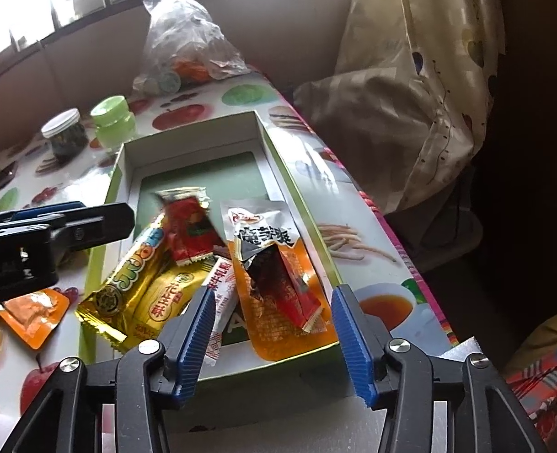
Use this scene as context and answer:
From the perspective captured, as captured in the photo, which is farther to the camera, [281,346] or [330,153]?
[330,153]

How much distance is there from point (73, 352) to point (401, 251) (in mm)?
247

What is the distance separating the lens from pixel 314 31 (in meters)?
0.549

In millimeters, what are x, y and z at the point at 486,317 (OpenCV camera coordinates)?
(561, 249, 577)

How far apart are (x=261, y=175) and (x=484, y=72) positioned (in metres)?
0.474

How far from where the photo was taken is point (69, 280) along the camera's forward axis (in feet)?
0.609

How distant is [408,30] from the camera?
0.377m

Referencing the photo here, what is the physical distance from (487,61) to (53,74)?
0.921 meters

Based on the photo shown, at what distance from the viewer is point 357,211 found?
215mm

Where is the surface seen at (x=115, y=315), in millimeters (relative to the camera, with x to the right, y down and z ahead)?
(-90, 50, 131)

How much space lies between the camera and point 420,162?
468 mm

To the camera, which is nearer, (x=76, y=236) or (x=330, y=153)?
(x=76, y=236)

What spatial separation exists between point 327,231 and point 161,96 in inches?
17.06

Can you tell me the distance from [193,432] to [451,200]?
0.641 metres

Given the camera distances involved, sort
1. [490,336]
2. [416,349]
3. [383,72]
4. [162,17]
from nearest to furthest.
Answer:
1. [416,349]
2. [162,17]
3. [383,72]
4. [490,336]

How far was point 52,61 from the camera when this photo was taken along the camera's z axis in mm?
407

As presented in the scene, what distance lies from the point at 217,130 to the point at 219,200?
0.091m

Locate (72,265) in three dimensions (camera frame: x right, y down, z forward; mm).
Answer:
(-179, 35, 196)

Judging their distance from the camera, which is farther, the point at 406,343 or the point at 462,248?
the point at 462,248

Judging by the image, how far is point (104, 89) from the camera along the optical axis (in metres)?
0.500

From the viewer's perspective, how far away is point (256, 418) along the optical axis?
121 millimetres

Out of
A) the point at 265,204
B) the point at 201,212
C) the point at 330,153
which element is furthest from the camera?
the point at 330,153

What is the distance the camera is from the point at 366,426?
10.9cm
